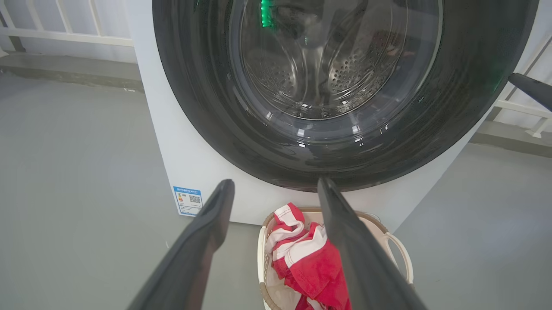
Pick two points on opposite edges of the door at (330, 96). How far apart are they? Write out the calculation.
Actual size ≈ 46.7 cm
Opposite edges: (175, 96), (498, 96)
Apparent size = 498 − 175 = 323 px
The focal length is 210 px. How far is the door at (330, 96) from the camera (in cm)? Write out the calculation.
Distance = focal length × actual size ÷ apparent size = 210 × 46.7 ÷ 323 = 30.4 cm
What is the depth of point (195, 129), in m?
0.407
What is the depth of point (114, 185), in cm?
65.8
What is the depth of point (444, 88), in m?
0.297
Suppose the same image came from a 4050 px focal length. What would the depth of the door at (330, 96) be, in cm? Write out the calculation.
Distance = focal length × actual size ÷ apparent size = 4050 × 46.7 ÷ 323 = 585.6 cm
